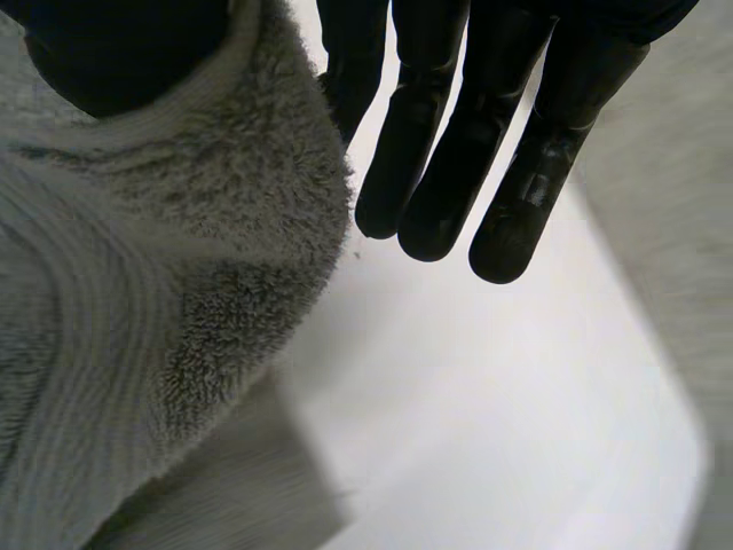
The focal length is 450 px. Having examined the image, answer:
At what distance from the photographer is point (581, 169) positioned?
0.593 metres

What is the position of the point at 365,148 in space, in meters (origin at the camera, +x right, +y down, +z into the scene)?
(0.003, -0.103, 0.379)

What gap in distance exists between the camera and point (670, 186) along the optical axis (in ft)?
1.741

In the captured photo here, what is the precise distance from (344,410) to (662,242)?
47.5cm

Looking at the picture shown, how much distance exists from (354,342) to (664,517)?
1.308 feet

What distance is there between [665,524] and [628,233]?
1.088ft

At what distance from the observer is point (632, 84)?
20.84 inches

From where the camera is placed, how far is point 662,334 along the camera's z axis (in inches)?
22.88

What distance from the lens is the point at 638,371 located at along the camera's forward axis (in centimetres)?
53.1

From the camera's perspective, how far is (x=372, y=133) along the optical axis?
38.8 cm

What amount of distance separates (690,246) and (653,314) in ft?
0.324

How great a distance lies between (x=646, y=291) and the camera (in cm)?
58.1

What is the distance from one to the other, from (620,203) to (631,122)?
9.9 cm

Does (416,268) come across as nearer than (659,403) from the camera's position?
Yes

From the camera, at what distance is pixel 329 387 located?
0.304 meters

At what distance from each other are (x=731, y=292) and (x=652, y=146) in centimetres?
19.3

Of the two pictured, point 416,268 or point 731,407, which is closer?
point 416,268

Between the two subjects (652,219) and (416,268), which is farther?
(652,219)

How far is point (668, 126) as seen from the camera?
0.517 metres

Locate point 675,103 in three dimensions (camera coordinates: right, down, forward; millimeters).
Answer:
(355, -190, 507)

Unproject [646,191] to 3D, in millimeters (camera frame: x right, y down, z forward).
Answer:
(349, -98, 550)
